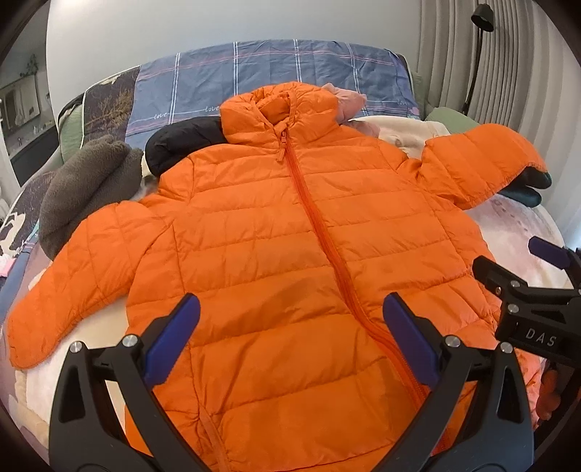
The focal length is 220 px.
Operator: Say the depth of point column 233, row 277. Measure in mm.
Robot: I'd say 193 mm.
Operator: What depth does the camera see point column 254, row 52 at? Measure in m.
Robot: Roughly 0.831 m.
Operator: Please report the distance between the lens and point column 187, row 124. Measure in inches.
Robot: Estimated at 13.6 in.
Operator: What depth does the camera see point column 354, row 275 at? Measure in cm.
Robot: 19.9 cm.
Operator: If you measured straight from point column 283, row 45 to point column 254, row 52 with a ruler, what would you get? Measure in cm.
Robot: Best guess: 15.5 cm.
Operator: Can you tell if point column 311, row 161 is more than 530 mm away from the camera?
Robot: No.
